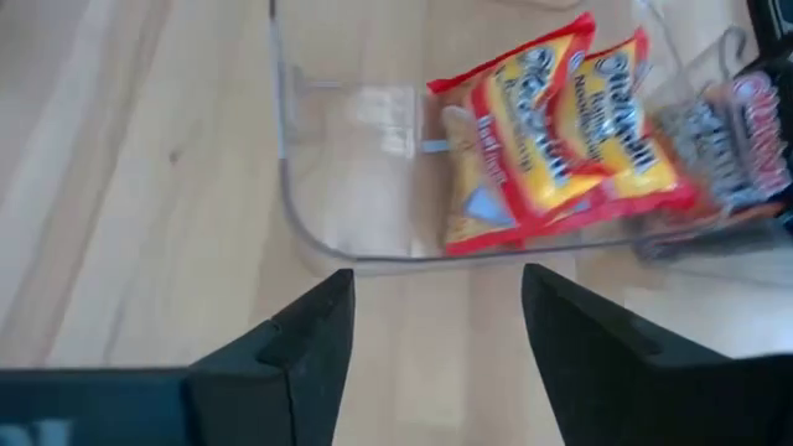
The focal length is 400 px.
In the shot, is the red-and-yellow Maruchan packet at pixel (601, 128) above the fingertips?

yes

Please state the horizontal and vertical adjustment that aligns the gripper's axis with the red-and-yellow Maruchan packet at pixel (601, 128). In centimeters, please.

right by 10.7, then up by 2.5

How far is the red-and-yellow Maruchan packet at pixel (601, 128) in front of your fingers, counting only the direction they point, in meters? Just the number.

0.141

